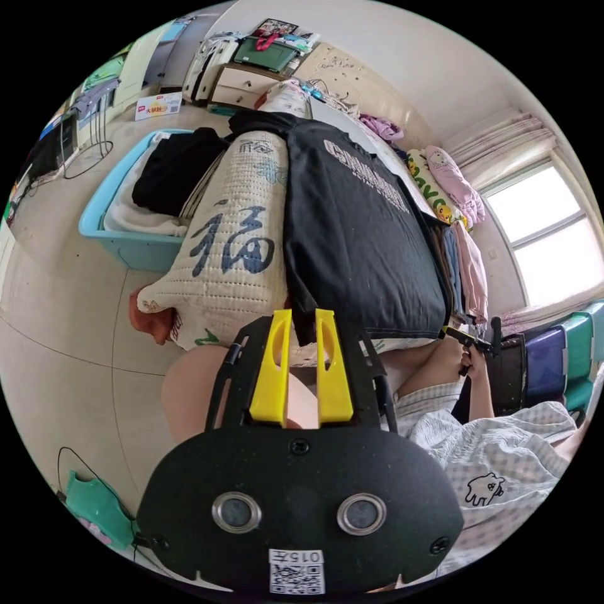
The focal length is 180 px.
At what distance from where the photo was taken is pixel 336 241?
24.7 centimetres

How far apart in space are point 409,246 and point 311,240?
0.37m

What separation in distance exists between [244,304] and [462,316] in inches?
31.93

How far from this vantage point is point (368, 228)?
32.5 cm

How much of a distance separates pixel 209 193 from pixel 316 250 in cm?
20.1

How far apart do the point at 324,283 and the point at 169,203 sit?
53.1 cm

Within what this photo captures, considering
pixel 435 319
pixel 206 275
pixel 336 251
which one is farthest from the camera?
pixel 435 319

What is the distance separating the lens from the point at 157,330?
0.30m

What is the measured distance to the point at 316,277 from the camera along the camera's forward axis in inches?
8.27

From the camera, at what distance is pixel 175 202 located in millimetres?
383

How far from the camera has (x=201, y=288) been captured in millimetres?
174

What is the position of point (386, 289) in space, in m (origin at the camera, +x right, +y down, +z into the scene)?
(0.148, -0.034, 0.297)

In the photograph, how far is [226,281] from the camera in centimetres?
17.7

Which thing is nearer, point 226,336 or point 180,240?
point 226,336

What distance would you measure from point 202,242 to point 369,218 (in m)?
0.33

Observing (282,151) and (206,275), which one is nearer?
(206,275)

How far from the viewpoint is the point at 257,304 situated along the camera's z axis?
19.0 centimetres

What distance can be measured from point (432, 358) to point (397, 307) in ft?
1.56

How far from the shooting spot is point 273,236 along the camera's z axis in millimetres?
205

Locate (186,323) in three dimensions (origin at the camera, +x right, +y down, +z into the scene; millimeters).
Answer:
(-203, 27, 265)

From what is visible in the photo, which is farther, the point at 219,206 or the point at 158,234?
the point at 158,234

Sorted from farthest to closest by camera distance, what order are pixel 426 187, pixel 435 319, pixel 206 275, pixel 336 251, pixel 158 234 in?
pixel 426 187, pixel 435 319, pixel 158 234, pixel 336 251, pixel 206 275

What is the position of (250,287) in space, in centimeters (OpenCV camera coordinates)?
(-5.8, -2.2, 18.4)
